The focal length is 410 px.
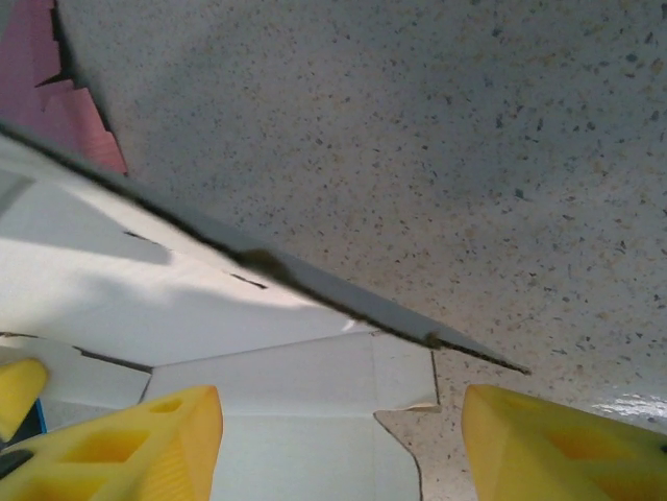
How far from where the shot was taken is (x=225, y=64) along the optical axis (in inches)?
10.61

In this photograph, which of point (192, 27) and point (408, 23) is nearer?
point (408, 23)

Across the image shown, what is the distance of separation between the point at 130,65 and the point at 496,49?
11.86 inches

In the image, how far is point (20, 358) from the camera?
222 millimetres

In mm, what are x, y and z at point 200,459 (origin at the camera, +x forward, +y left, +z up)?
(82, 27, -41)

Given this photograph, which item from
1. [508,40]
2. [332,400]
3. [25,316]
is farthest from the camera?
[25,316]

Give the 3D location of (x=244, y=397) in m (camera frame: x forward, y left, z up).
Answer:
(0.181, 0.040, -0.063)

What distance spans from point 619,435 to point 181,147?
31.5 centimetres

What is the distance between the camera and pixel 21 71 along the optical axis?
0.407m

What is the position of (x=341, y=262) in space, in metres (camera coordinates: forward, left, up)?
(0.233, -0.004, -0.004)

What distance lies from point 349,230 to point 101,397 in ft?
0.588

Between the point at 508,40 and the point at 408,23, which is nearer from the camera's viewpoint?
the point at 508,40

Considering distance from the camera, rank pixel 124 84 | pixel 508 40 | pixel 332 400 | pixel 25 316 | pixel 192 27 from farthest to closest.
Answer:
pixel 124 84
pixel 192 27
pixel 25 316
pixel 508 40
pixel 332 400

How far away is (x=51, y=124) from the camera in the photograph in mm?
367

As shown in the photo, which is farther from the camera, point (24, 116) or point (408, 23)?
point (24, 116)

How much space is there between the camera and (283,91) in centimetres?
24.2

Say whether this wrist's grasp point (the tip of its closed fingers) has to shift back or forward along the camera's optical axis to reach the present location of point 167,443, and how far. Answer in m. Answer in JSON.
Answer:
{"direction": "back", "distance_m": 0.026}

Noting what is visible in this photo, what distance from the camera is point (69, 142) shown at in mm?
356

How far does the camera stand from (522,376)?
0.181 meters

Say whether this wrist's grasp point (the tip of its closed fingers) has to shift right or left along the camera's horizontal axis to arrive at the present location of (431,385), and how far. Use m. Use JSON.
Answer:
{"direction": "right", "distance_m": 0.026}

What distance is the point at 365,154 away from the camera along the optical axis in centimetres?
21.4

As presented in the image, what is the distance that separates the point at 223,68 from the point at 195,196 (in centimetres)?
9.4

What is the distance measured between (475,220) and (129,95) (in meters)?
0.313

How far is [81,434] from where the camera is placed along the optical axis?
0.228 feet

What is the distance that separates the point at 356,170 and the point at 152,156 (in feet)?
0.669

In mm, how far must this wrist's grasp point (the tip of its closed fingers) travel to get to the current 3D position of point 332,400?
54

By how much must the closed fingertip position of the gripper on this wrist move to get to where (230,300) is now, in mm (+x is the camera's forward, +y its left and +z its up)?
(39, 35, 20)
